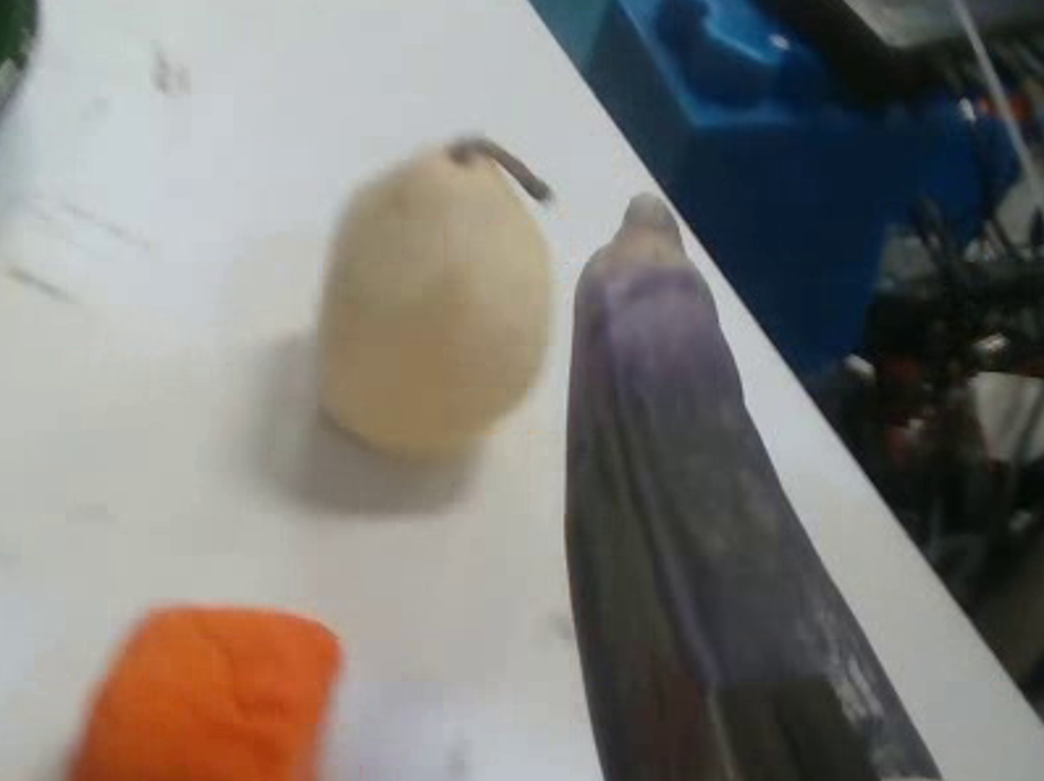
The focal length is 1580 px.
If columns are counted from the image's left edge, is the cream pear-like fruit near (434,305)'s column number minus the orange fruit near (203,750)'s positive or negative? positive
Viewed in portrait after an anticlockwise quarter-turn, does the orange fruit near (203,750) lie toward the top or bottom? bottom
